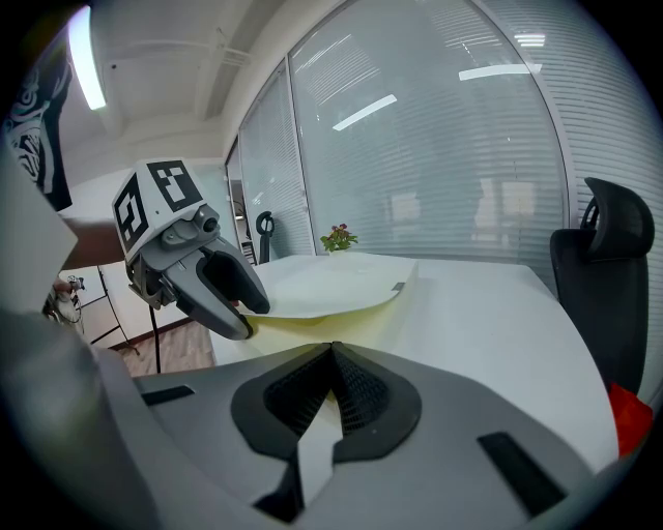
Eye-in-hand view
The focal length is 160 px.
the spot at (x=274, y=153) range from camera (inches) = 37.7
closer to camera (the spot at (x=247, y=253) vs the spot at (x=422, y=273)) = spot at (x=422, y=273)
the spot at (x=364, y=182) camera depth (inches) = 23.3
